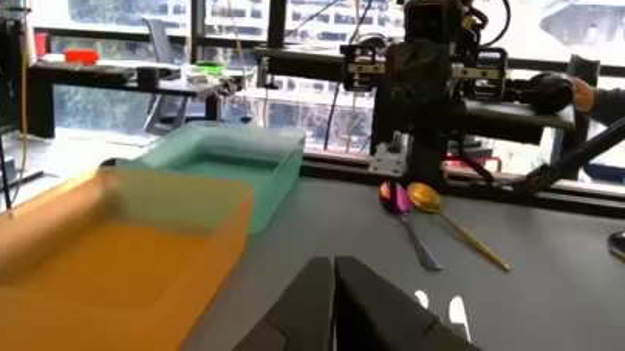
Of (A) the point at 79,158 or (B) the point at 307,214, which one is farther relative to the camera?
(A) the point at 79,158

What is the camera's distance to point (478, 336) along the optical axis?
1.369ft

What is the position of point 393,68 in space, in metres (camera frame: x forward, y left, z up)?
(0.579, -0.091, 0.121)

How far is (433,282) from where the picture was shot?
0.499 m

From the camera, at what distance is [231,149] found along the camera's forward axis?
79.7cm

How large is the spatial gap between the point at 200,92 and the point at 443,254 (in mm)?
1864

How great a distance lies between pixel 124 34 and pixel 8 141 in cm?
105.4

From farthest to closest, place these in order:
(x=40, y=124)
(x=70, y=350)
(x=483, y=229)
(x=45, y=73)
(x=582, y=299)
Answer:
(x=40, y=124)
(x=45, y=73)
(x=483, y=229)
(x=582, y=299)
(x=70, y=350)

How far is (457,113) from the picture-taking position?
2.328ft

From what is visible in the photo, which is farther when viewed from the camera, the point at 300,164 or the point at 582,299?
the point at 300,164

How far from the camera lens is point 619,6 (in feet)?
10.066

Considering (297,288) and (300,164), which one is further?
(300,164)

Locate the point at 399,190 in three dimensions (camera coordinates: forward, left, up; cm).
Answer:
(67.9, -11.6, -2.1)

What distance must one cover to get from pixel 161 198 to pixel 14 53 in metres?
2.049

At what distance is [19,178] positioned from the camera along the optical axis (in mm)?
2763

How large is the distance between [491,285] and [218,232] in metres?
0.275

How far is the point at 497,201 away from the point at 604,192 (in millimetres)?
167

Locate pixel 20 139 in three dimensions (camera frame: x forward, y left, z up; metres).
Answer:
(2.869, 1.735, 0.212)

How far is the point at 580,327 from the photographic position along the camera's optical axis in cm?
44.4

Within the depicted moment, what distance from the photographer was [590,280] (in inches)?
20.78

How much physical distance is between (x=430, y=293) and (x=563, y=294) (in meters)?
0.133

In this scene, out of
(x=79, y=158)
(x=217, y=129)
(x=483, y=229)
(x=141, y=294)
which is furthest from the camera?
(x=79, y=158)

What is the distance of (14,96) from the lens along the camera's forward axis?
2356mm
